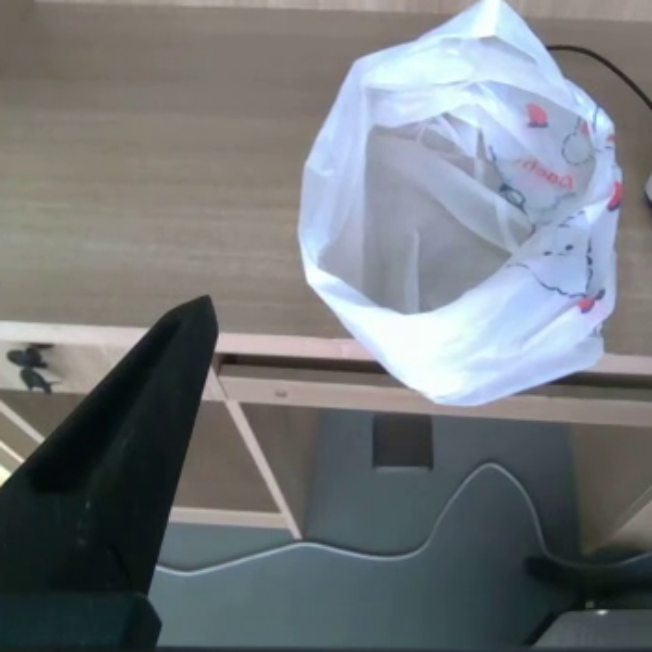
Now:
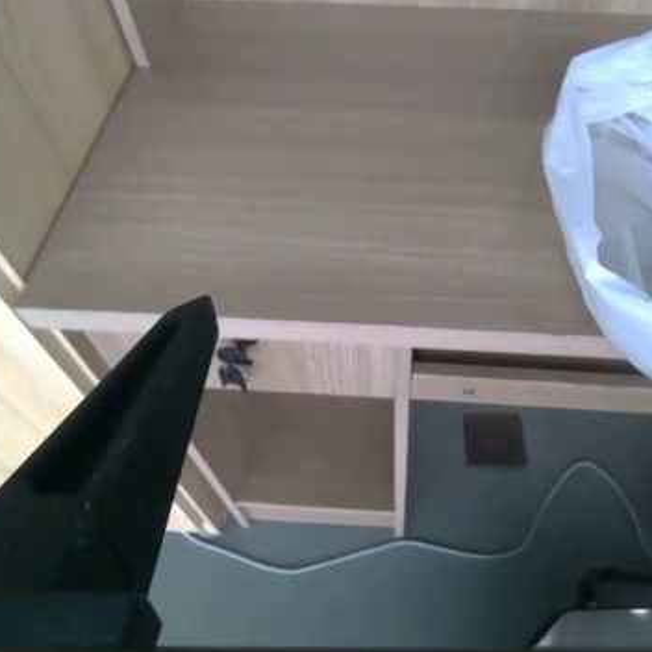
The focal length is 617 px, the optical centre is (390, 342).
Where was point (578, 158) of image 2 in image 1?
[348, 161]
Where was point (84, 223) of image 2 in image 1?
out of view
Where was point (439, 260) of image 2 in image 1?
[226, 263]
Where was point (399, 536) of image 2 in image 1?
[297, 537]
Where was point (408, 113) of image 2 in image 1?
[232, 117]
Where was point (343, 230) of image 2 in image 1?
[137, 234]
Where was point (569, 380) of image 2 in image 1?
[374, 383]
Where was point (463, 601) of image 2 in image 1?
[358, 602]
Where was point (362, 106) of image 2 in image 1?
[188, 109]
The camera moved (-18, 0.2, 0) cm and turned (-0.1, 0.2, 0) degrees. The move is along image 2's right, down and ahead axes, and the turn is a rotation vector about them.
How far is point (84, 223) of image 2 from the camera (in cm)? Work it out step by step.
Same point in image 1: out of view, so can't triangulate
Depth ≈ 53.1 cm
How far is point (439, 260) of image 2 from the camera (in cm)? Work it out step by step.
Same point in image 1: (226, 263)
Lens distortion: small
With the camera's turn undone = (226, 263) rotated by (0.1, -0.2, 0) degrees = (224, 262)
Parallax in x = 224 - 439 = -215 px
Pixels from centre = 224 - 390 = -166 px
Depth = (focal length × move right - pixels from centre × move ahead) / parallax = (617 × (-18) - (-166) × 0) / (-215) = (-11106 - 0) / (-215) = -11106 / (-215) = 51.7 cm
